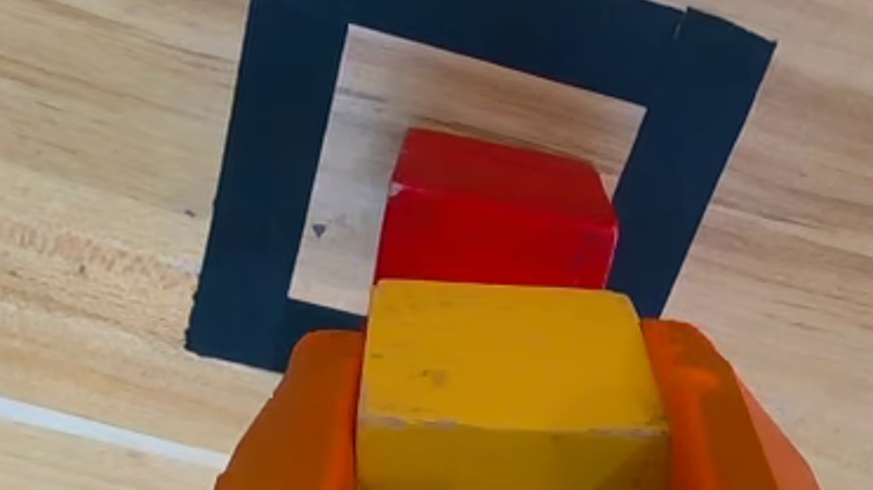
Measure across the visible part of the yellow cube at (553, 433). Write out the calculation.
Actual span: about 4.0 cm
Edges: (358, 433), (667, 433)
Span in the image = 667 - 358 = 309 px
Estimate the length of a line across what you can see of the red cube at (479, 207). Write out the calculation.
Actual span: about 4.0 cm
Edges: (389, 204), (613, 213)
Span in the image = sqrt((613 - 389)^2 + (213 - 204)^2) = 224 px
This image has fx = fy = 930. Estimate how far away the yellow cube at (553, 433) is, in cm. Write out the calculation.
Distance = focal length * actual span / span in the image = 930 * 4.0 / 309 = 12.0 cm
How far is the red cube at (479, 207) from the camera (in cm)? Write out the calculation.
Distance = focal length * actual span / span in the image = 930 * 4.0 / 224 = 16.6 cm
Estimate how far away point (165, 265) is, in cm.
20.6
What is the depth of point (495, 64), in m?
0.185
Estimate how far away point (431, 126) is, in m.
0.191
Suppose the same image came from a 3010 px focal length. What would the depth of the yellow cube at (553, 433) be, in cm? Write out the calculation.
Distance = focal length * actual span / span in the image = 3010 * 4.0 / 309 = 39.0 cm
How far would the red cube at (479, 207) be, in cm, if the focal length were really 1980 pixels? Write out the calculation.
Distance = focal length * actual span / span in the image = 1980 * 4.0 / 224 = 35.4 cm
